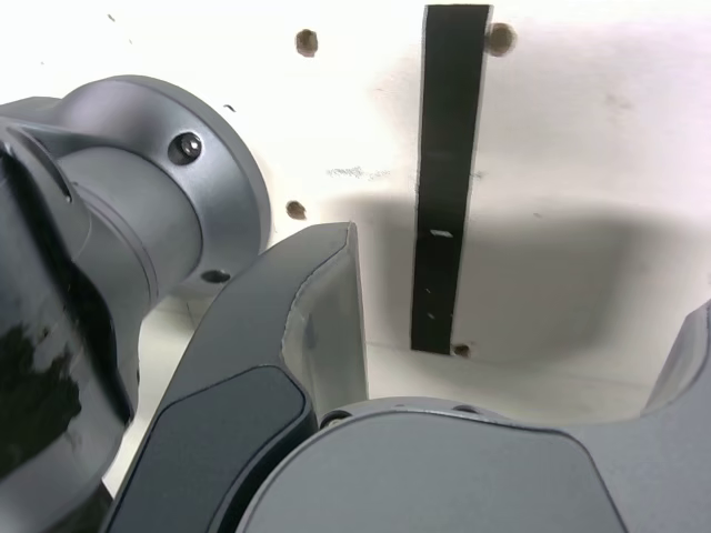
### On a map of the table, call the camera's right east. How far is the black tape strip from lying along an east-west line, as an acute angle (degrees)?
88°

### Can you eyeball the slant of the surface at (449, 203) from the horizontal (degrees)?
0°

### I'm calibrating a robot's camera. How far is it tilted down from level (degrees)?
53°

